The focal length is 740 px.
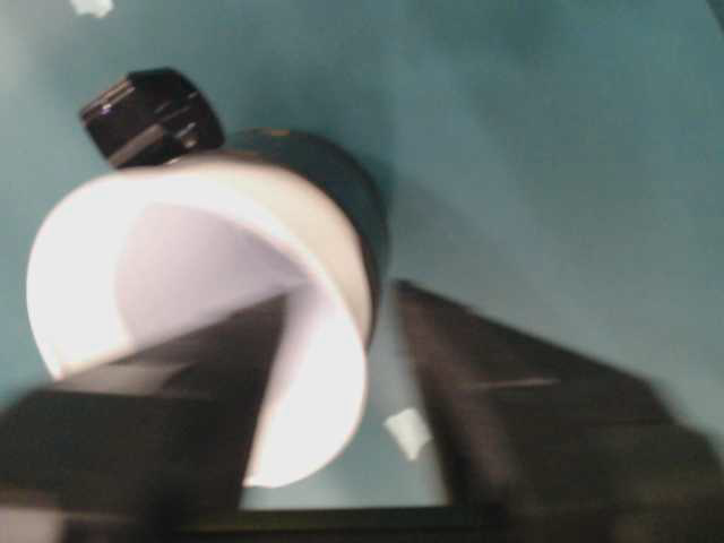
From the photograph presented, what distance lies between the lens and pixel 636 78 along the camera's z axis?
0.720 feet

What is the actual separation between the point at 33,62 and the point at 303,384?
0.459 feet

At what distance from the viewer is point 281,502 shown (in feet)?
0.928

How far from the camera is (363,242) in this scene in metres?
0.180

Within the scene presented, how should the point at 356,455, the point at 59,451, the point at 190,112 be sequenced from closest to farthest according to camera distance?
the point at 59,451, the point at 190,112, the point at 356,455

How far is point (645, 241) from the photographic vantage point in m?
0.235

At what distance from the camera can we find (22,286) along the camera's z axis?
264mm

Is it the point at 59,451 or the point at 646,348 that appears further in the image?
the point at 646,348

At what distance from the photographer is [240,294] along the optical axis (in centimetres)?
22.3

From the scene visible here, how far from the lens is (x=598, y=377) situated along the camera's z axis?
0.094 metres

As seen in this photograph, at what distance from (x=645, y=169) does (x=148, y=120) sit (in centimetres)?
14.8

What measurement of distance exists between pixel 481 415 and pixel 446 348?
0.064 ft

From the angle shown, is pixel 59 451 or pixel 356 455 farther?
pixel 356 455

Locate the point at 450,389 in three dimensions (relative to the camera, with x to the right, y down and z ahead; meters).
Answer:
(0.014, 0.016, 0.113)

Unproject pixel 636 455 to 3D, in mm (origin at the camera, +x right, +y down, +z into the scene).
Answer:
(30, 18, 78)

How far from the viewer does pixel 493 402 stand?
0.293 feet

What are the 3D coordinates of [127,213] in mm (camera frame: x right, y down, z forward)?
(-56, -17, 178)

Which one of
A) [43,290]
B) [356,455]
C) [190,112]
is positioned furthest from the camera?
[356,455]

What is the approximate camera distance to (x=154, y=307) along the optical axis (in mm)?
201

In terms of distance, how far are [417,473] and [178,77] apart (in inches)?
6.36

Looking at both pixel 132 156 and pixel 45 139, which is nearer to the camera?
pixel 132 156

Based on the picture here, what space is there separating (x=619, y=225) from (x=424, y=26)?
0.087m

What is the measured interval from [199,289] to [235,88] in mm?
67
